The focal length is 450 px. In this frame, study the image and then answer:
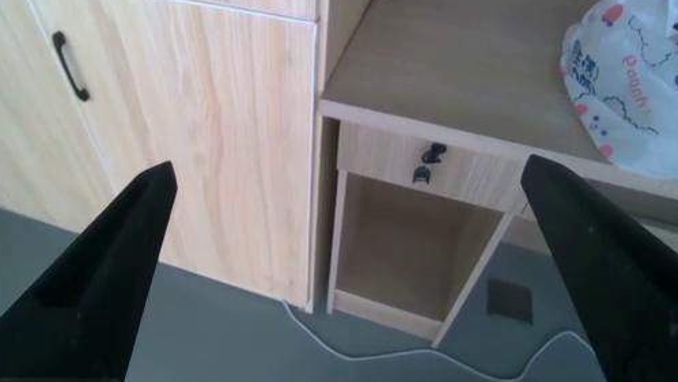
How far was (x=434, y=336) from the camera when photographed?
1.015 metres

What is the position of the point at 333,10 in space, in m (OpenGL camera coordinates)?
(-0.007, 0.216, -0.535)

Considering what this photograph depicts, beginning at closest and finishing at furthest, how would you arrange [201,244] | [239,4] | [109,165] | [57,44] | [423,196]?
1. [239,4]
2. [57,44]
3. [109,165]
4. [201,244]
5. [423,196]

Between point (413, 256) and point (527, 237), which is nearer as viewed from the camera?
point (413, 256)

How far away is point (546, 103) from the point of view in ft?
1.980

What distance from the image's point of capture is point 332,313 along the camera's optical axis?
105.9cm

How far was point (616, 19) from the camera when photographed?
54.9 cm

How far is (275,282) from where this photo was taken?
94.7 cm

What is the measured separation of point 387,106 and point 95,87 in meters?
0.452

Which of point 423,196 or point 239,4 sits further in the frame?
point 423,196

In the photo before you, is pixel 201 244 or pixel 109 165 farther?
pixel 201 244

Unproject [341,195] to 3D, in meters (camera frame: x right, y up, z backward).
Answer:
(0.004, -0.008, -0.734)

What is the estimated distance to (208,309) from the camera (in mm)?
1040

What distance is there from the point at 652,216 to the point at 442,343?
55.4 cm

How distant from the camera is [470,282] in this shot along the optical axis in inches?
31.79

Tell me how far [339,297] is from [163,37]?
66.4cm

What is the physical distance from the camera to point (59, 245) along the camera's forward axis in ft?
3.636

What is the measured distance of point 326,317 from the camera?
3.449 feet

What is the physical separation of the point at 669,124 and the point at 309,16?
40.6 centimetres

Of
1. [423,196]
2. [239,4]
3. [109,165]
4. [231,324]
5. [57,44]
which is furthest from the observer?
[423,196]

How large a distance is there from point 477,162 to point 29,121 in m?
0.781

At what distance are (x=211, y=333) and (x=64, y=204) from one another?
44.8 centimetres

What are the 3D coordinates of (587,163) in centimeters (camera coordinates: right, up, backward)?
(29.1, 3.1, -54.5)
